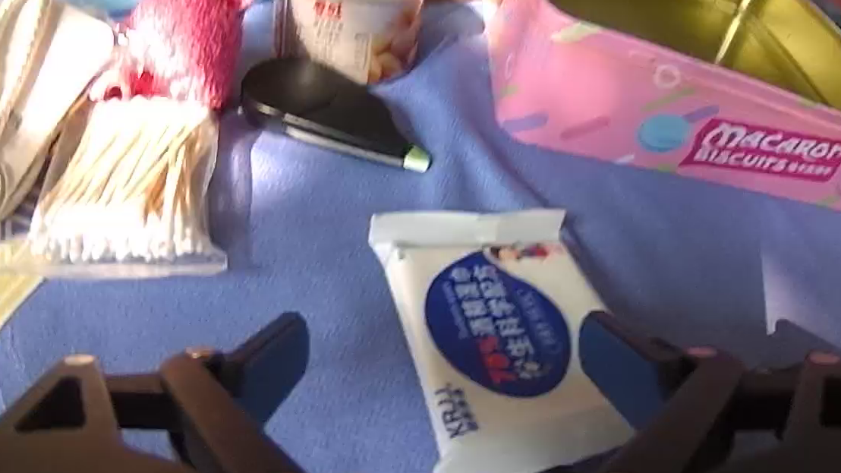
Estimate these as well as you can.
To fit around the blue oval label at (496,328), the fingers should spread 2.3 in.
